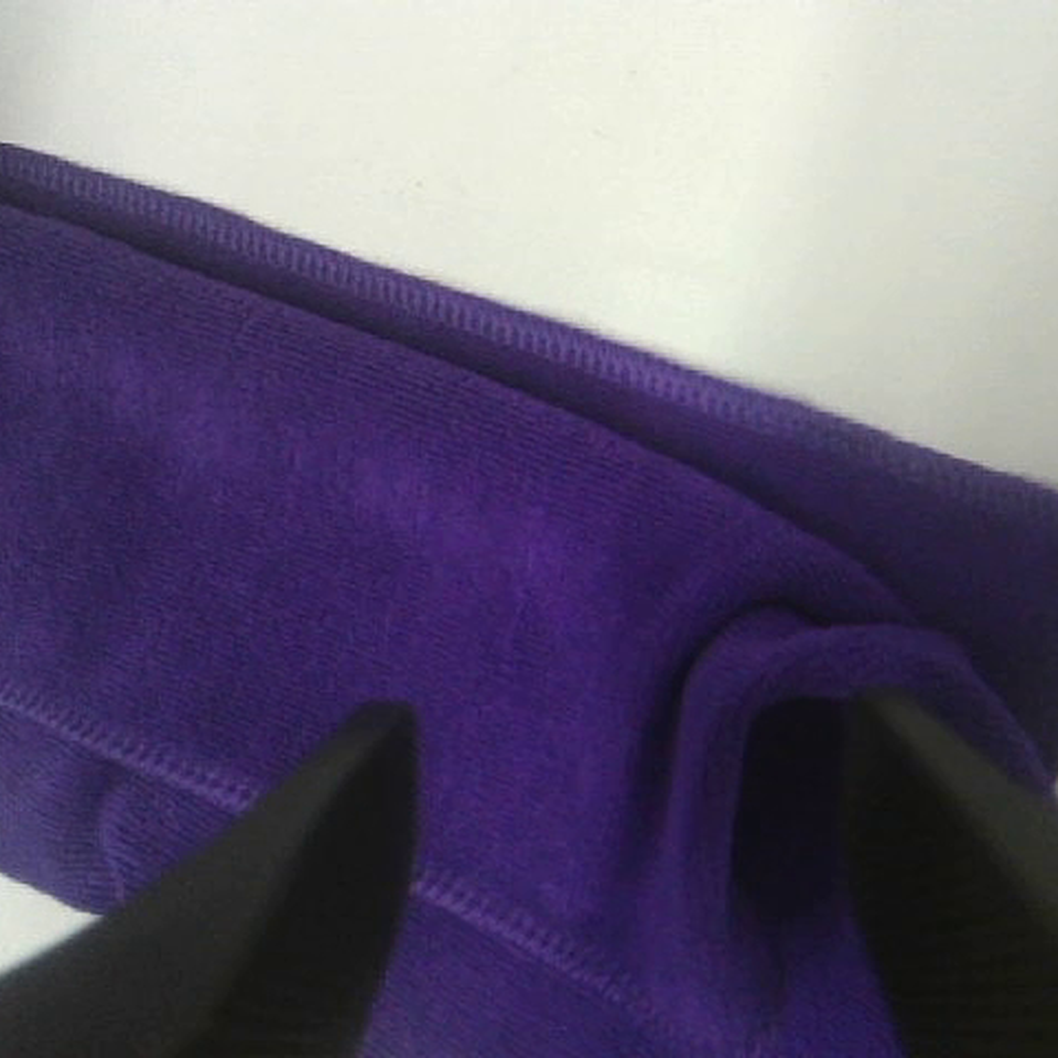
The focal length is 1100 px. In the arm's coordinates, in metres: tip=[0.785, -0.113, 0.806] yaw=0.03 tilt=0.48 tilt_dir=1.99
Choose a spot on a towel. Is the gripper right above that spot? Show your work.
Towel: at (358, 532)
Going straight down, the gripper lands at: (675, 717)
Offset right in the image ≈ -0.059 m
Offset up in the image ≈ 0.029 m
Image right, in the arm's axes = (cos(yaw), sin(yaw)) = (cos(0.03), sin(0.03)) = (1.000, 0.030)
Image up, in the arm's axes = (-sin(yaw), cos(yaw)) = (-0.030, 1.000)
Move = offset right × image right + offset up × image up = -0.059 × (1.000, 0.030) + 0.029 × (-0.030, 1.000) = (-0.060, 0.027) m
New position = tip + move = (0.785, -0.113) + (-0.060, 0.027) = (0.725, -0.086) m
Distance to move = √((-0.060)² + 0.027²) = 0.066 m
Lined up (within 0.02 m)? 0.066 ≥ 0.02, so no
